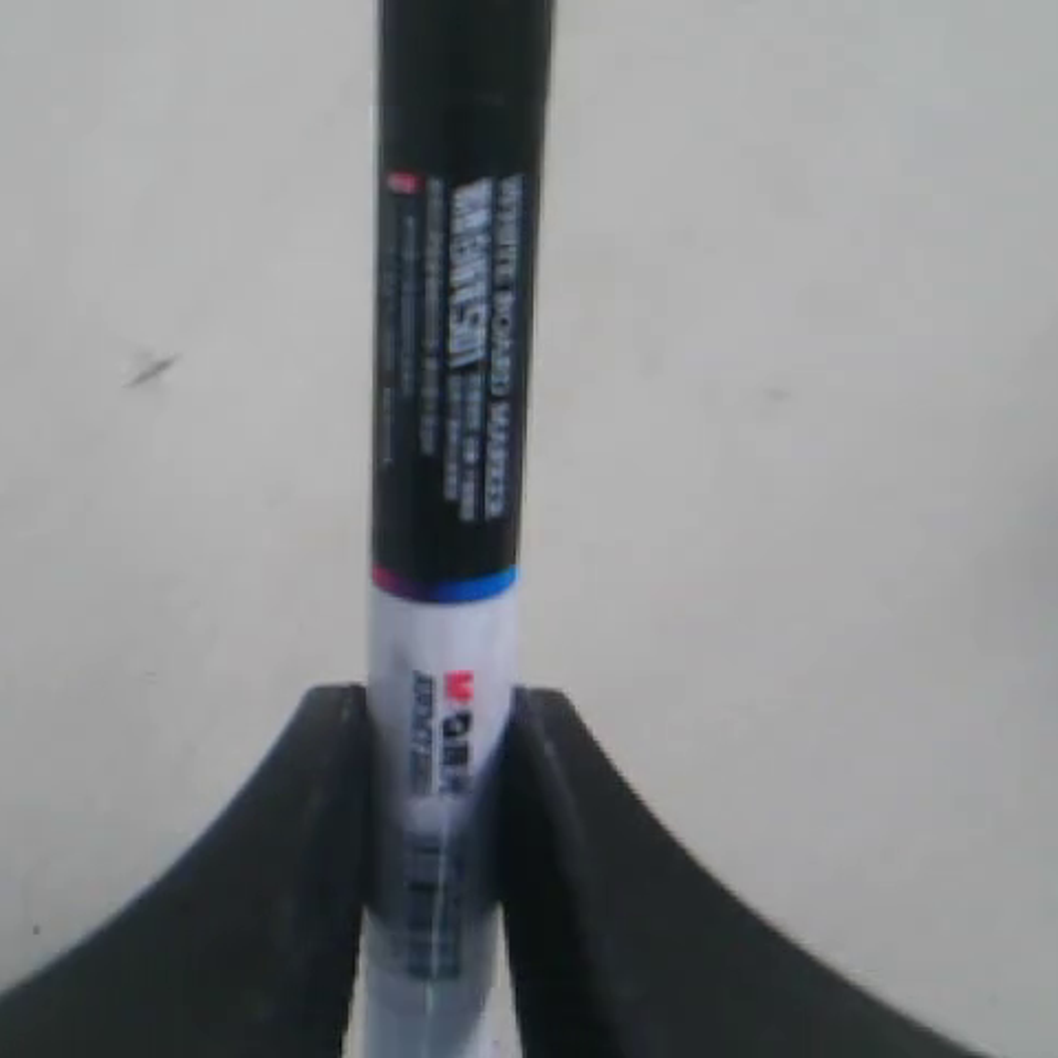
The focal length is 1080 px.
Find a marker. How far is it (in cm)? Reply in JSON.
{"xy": [466, 65], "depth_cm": 8.5}
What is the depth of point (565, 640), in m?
0.18
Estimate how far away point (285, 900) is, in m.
0.07
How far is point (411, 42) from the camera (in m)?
0.09
